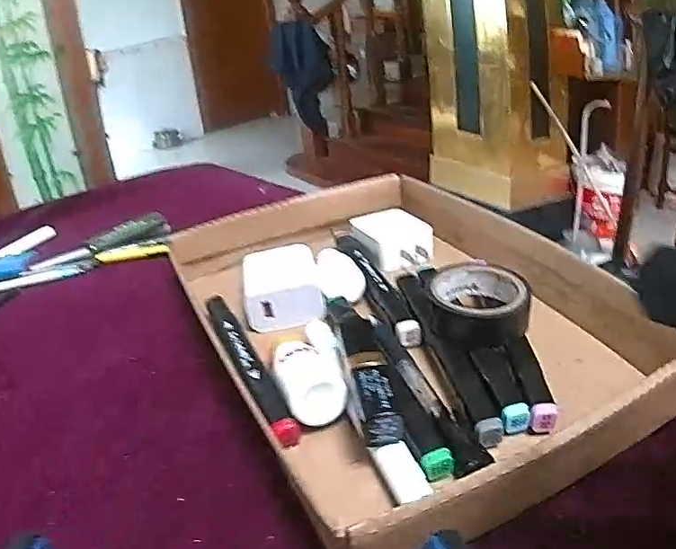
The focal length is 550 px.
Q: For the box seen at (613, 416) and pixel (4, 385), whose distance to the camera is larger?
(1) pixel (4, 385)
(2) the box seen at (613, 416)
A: 1
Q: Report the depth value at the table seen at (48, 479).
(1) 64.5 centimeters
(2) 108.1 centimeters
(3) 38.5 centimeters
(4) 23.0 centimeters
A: 4
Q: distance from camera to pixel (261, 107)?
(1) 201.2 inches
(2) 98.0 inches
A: 1
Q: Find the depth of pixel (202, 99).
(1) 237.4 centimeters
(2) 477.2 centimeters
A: 2
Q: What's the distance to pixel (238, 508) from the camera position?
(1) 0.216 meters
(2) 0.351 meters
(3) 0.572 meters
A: 1
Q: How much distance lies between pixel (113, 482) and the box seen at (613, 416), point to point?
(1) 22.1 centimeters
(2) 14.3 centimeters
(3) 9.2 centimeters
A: 1
